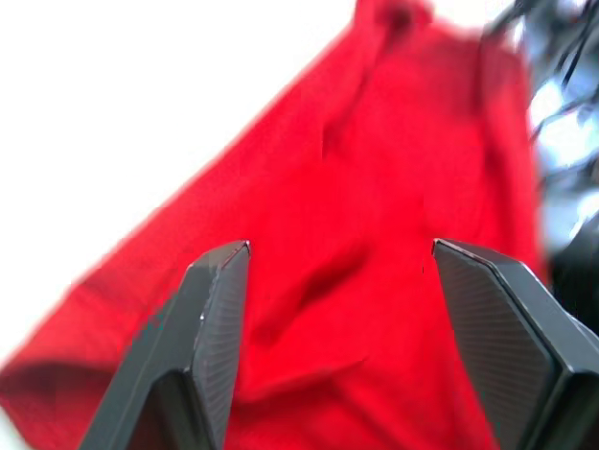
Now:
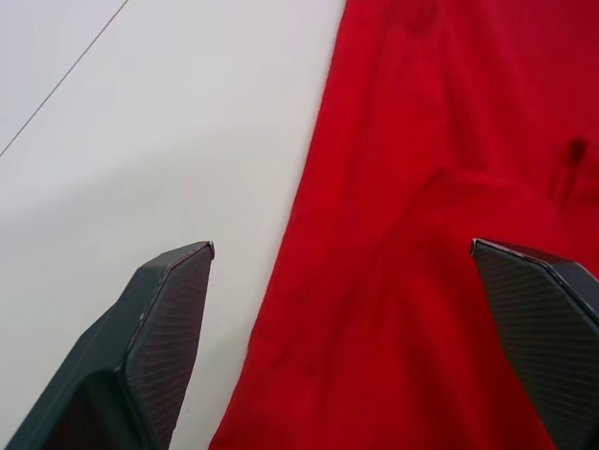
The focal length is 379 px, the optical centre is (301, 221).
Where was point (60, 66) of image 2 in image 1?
out of view
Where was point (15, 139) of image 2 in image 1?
out of view
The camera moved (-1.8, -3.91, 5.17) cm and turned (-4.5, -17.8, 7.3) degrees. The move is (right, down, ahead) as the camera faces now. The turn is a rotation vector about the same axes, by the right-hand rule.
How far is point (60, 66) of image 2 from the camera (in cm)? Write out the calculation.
In image 1: out of view, so can't triangulate
Depth ≈ 22.0 cm
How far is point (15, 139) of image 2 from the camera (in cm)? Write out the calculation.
In image 1: out of view, so can't triangulate
Depth ≈ 19.6 cm
